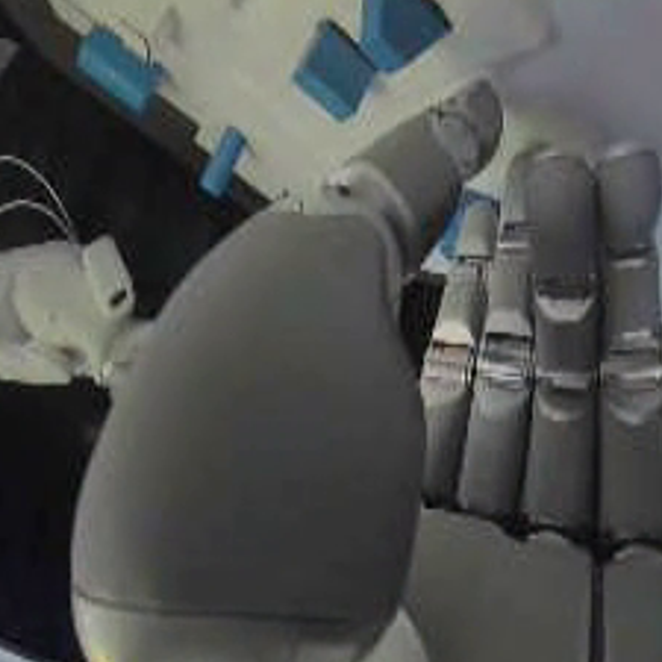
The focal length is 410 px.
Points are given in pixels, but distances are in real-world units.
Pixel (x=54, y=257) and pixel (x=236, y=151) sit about 207 mm from each other.
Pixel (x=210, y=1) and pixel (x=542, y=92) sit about 133 mm from each other.
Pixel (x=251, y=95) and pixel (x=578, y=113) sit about 167 mm from each other.
